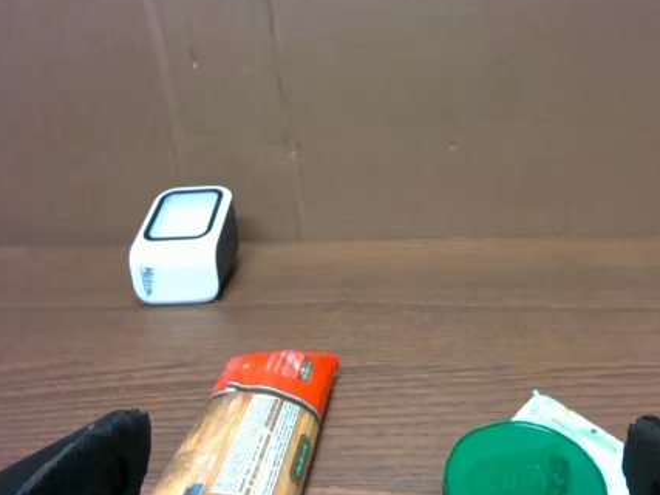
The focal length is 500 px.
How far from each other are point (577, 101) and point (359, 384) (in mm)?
396

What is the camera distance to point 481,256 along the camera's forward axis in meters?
0.564

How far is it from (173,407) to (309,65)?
1.273 feet

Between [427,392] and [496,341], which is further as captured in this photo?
[496,341]

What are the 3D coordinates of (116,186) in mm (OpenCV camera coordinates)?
(-278, -80, 695)

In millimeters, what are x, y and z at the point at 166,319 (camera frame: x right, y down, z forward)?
(-159, 71, 513)

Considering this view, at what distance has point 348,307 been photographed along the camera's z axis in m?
0.493

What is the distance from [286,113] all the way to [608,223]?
410 mm

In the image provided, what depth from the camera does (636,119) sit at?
52.6 centimetres

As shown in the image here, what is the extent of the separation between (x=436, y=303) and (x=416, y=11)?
1.021 feet

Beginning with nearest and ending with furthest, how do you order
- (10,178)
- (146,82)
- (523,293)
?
(523,293), (146,82), (10,178)

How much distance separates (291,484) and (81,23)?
0.575 metres

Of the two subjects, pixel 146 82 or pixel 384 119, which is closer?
pixel 384 119

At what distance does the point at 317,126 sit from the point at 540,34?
26.7 cm

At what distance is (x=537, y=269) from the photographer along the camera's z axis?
51.8 cm

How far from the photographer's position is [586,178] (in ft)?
1.842

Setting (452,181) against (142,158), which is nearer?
(452,181)

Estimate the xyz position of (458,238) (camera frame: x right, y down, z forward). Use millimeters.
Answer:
(161, -11, 612)

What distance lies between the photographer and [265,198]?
656 millimetres

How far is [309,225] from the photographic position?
0.658 meters

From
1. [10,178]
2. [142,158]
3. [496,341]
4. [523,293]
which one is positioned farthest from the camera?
[10,178]

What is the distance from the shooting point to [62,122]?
0.673m

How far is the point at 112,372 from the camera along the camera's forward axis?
0.443 meters
